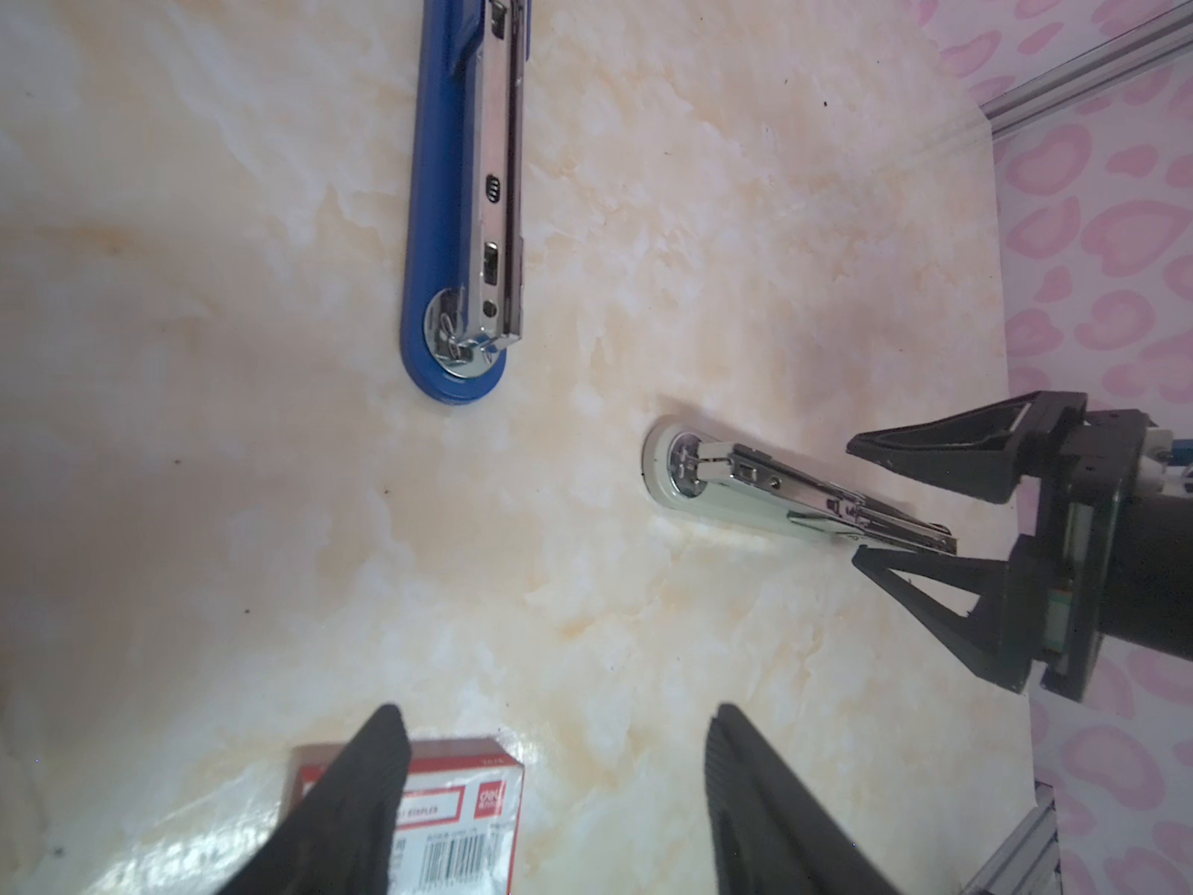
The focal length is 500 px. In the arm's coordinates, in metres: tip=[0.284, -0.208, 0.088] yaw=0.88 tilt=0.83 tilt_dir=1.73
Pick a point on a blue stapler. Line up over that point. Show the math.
Blue stapler: pixel (461, 324)
Going straight down, the gripper lands at: (400, 645)
Offset right in the picture ≈ 0.007 m
Offset up in the picture ≈ 0.092 m
Picture right, in the arm's axes = (cos(yaw), sin(yaw)) = (cos(0.88), sin(0.88)) = (0.637, 0.771)
Picture up, in the arm's axes = (-sin(yaw), cos(yaw)) = (-0.771, 0.637)
Move = offset right × picture right + offset up × picture up = 0.007 × (0.637, 0.771) + 0.092 × (-0.771, 0.637) = (-0.066, 0.064) m
Goal = tip + move = (0.284, -0.208) + (-0.066, 0.064) = (0.218, -0.144) m
Distance to move = √((-0.066)² + 0.064²) = 0.092 m
Already lined up (within 0.02 m)? 0.092 ≥ 0.02, so no
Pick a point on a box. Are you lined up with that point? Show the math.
Box: pixel (455, 828)
Going straight down, the gripper lands at: (400, 645)
Offset right in the picture ≈ 0.015 m
Offset up in the picture ≈ -0.051 m
Picture right, in the arm's axes = (cos(yaw), sin(yaw)) = (cos(0.88), sin(0.88)) = (0.637, 0.771)
Picture up, in the arm's axes = (-sin(yaw), cos(yaw)) = (-0.771, 0.637)
Move = offset right × picture right + offset up × picture up = 0.015 × (0.637, 0.771) + (-0.051) × (-0.771, 0.637) = (0.049, -0.021) m
Goal = tip + move = (0.284, -0.208) + (0.049, -0.021) = (0.333, -0.229) m
Distance to move = √(0.049² + (-0.021)²) = 0.053 m
Lined up (within 0.02 m)? 0.053 ≥ 0.02, so no
